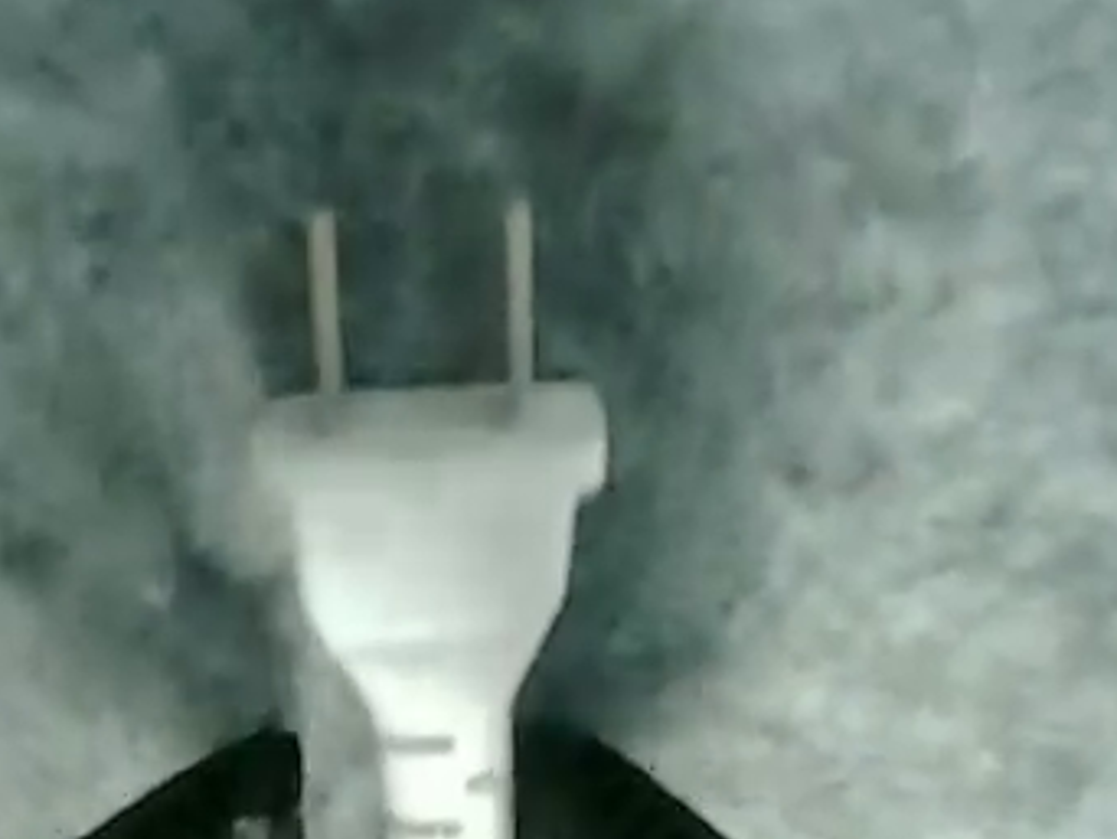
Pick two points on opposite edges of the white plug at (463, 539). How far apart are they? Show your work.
Actual size ≈ 1.9 cm
Endpoints: (301, 591), (575, 504)
Size in the image = √((575 - 301)² + (591 - 504)²) = 287 px
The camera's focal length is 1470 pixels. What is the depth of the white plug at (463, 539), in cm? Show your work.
Depth = focal length × actual size / size in the image = 1470 × 1.9 / 287 = 9.7 cm
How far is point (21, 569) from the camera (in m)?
0.112
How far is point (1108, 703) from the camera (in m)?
0.114
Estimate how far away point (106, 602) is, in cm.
11.3
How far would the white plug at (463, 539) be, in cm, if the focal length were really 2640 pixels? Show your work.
Depth = focal length × actual size / size in the image = 2640 × 1.9 / 287 = 17.5 cm
